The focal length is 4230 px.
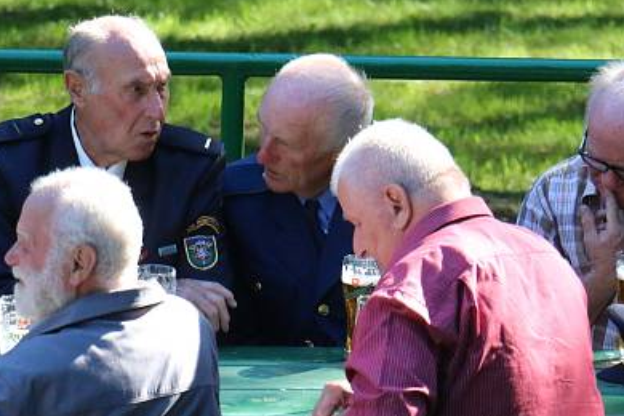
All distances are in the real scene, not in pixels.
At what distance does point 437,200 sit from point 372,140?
21 centimetres

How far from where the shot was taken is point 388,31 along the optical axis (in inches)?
1026

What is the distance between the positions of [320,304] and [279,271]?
0.16 meters

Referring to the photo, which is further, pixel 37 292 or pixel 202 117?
pixel 202 117

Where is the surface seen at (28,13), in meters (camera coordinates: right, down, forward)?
(-1.82, -1.24, 27.02)

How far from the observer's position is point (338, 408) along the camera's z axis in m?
8.33

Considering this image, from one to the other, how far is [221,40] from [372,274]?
16567mm

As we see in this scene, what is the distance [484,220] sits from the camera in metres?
7.96

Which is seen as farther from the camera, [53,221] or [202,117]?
[202,117]

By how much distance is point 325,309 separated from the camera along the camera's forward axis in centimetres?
1092

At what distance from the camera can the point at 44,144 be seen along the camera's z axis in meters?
11.1

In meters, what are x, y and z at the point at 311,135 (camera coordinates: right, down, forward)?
(0.00, -0.19, 10.89)

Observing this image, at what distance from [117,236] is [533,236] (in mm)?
834

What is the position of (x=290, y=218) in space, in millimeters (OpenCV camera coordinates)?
(-57, 27, 11071)

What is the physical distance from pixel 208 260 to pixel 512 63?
1858 millimetres

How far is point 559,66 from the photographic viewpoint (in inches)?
491

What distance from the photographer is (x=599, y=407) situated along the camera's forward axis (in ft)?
25.8

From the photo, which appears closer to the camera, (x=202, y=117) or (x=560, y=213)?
(x=560, y=213)

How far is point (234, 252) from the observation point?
1120 cm

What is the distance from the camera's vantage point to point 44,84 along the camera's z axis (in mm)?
23515

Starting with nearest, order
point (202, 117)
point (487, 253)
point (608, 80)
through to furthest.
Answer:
point (487, 253) → point (608, 80) → point (202, 117)

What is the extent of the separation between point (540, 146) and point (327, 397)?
43.8 ft

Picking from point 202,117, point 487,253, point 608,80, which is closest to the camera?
point 487,253
